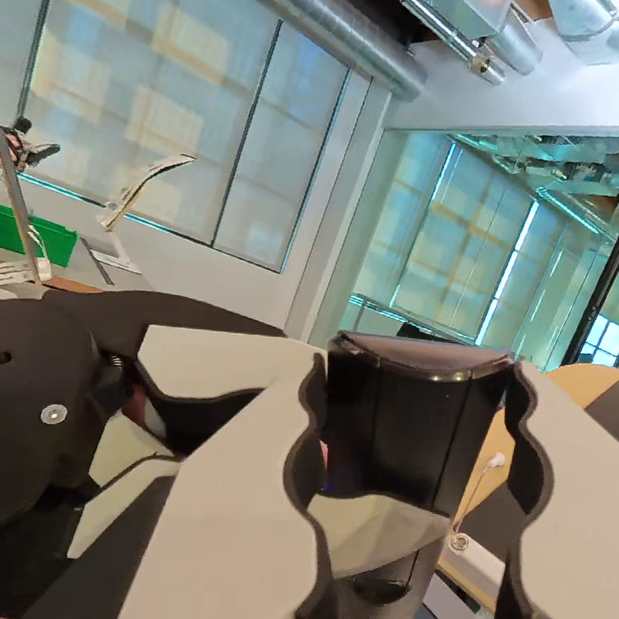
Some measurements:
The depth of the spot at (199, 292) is 5.31m.
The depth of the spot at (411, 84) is 4.97m.
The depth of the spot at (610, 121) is 3.21m.
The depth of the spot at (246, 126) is 5.31m.
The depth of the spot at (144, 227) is 5.05m.
